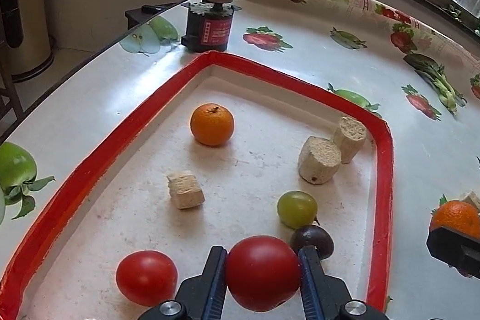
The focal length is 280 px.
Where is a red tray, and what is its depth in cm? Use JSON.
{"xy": [385, 174], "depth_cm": 22.7}
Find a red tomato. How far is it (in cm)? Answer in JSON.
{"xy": [261, 279], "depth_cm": 10.4}
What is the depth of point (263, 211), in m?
0.201
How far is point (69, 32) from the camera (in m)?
1.396
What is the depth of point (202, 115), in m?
0.208
